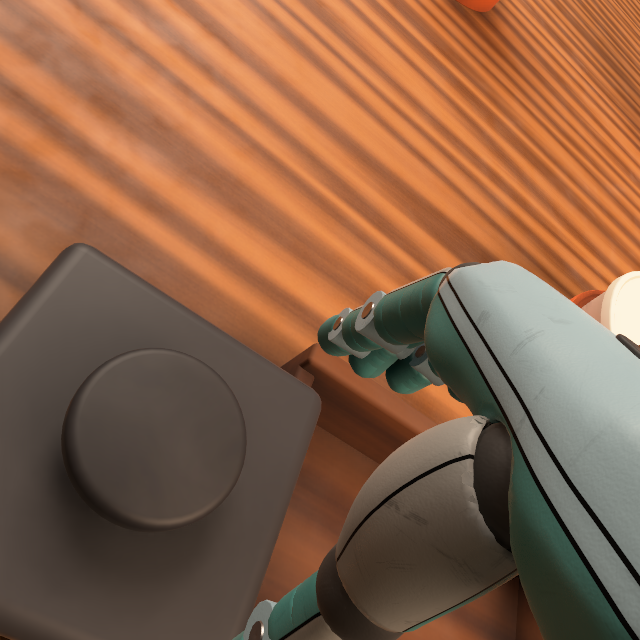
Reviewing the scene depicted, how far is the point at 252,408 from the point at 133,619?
99mm

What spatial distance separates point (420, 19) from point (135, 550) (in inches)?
28.26

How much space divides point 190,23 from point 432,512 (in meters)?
0.474

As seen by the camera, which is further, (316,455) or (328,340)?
(316,455)

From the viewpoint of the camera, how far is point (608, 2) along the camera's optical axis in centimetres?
136.9

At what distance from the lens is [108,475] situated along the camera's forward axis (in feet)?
0.629

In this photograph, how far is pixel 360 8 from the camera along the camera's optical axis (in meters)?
0.635

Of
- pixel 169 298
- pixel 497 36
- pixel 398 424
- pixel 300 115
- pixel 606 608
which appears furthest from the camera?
pixel 497 36

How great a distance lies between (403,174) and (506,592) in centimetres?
37.0

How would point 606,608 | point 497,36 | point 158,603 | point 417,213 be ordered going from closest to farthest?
point 606,608
point 158,603
point 417,213
point 497,36

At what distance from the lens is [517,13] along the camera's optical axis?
942mm

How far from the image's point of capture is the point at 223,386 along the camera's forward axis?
231mm

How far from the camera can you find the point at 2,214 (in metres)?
0.305

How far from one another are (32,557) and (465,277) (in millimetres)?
175

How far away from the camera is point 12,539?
7.57 inches

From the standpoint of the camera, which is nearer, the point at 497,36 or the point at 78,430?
the point at 78,430

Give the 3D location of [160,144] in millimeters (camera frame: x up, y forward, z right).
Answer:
(122, 388, -111)

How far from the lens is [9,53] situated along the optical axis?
0.350 m

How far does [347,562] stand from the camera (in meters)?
0.111

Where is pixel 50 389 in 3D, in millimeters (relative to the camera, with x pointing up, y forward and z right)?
(-27, 219, -106)

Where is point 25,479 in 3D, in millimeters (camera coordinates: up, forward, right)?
(-58, 202, -107)

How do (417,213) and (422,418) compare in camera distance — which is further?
(417,213)
